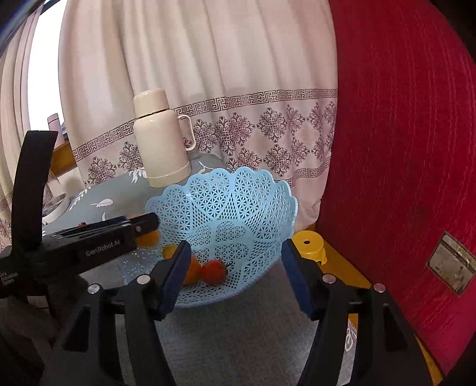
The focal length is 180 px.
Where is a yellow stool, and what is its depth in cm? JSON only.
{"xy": [308, 241], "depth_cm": 95.0}
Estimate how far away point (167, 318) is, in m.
0.145
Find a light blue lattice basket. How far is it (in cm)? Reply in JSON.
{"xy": [237, 217], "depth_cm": 26.6}
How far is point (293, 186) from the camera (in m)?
0.872
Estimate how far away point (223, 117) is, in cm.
60.4
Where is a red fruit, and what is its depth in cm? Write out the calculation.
Location: (214, 271)
Edge pixels: (200, 272), (227, 272)
Span in pixels = 227 - 200 = 27 px
Physical span ≈ 2.6 cm
Depth = focal length · physical span / span in pixels = 180 · 2.6 / 27 = 17.3 cm
